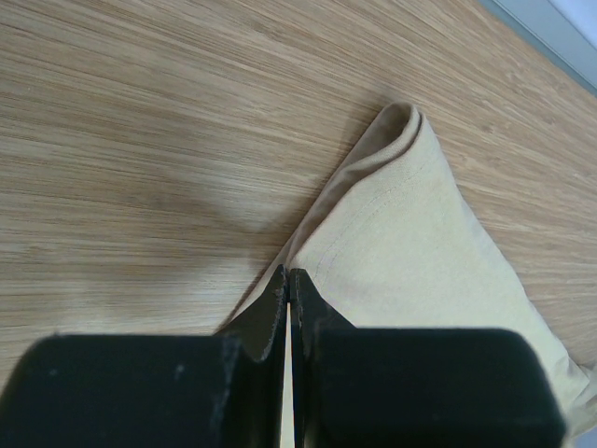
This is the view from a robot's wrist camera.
Operator: Which is nearest the camera out of the point at 151,99 and the point at 470,129?
Robot: the point at 151,99
Operator: How far does the point at 486,251 lie from the point of view of this shot?
Robot: approx. 249 millimeters
Operator: For this image, determine the depth of the point at 15,285.
Robot: approx. 115 millimeters
Operator: Is it the point at 101,220 or the point at 257,277 that's closer to the camera?
Robot: the point at 101,220
